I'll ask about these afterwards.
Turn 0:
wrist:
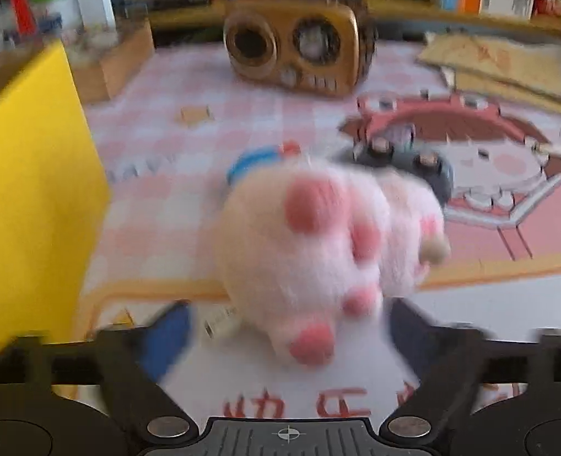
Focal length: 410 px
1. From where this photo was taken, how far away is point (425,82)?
Looks like 37.9 cm.
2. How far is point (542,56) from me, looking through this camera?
Roughly 41.5 cm.
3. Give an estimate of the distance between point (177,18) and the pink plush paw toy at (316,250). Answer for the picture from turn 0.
Estimated: 46.2 cm.
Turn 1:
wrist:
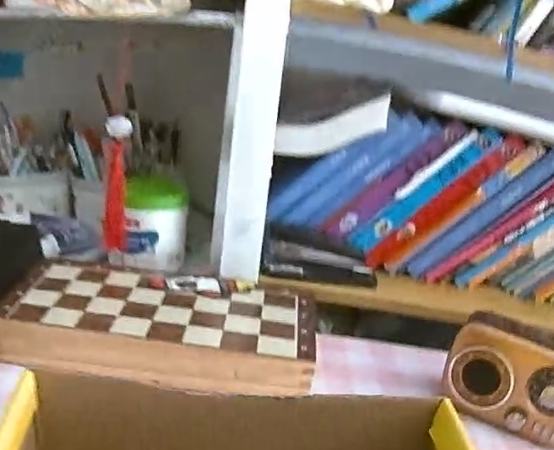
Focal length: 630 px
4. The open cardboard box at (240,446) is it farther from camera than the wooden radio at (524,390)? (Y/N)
N
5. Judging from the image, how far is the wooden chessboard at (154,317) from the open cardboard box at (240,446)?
Looks like 22.7 cm.
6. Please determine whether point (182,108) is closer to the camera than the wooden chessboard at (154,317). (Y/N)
N
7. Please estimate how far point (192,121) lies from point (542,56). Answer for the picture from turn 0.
My estimate is 43.4 cm.
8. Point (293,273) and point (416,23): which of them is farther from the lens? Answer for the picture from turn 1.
Point (293,273) is the more distant one.
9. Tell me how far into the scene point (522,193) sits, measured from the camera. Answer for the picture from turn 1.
Depth: 70.1 cm.
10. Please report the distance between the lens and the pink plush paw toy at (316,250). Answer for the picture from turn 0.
The pink plush paw toy at (316,250) sits about 14.6 cm away.
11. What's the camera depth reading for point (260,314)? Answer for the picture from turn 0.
16.0 cm from the camera.
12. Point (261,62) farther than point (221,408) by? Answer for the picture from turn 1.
My estimate is 25.0 cm.
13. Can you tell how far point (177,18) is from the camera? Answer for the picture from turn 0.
I'd estimate 48.0 cm.
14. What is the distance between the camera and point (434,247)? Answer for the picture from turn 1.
72.1 cm from the camera.
